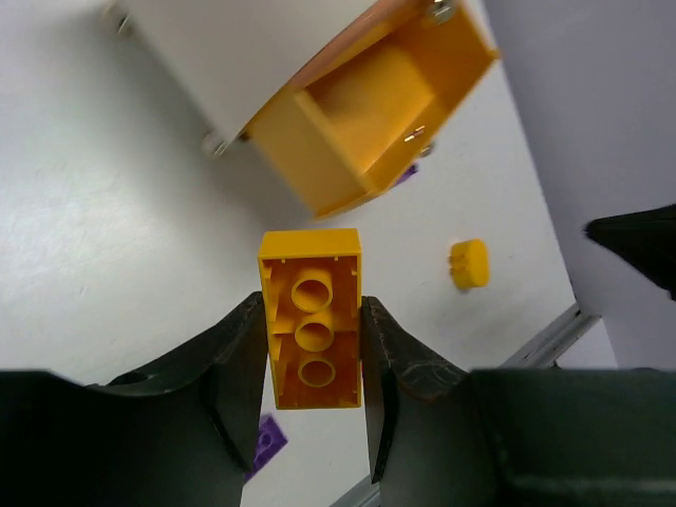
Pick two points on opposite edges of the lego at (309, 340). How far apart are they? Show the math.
Real size: about 6.6 cm
Edges: (309, 230), (309, 408)
Size in pixels = 408 - 230 = 178 px
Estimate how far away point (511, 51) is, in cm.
74.1
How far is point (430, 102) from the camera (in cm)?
39.8
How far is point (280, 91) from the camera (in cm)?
24.2
